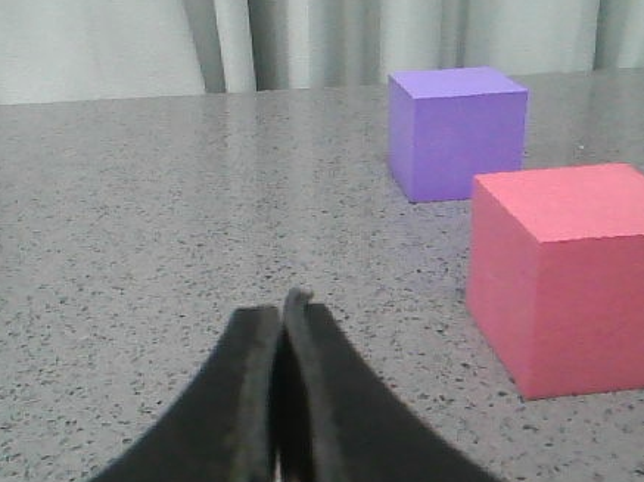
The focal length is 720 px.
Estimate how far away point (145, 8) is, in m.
0.616
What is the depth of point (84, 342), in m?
0.285
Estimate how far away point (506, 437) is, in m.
0.225
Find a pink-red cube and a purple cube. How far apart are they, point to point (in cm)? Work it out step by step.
Pink-red cube: at (596, 263), depth ≈ 22.3 cm
Purple cube: at (456, 118), depth ≈ 38.0 cm
Offset across the image ≈ 5.9 cm
Depth offset = 38.0 − 22.3 = 15.7 cm
Total distance = √(offset across the image² + depth offset²) = √(5.9² + 15.7²) = 16.8 cm
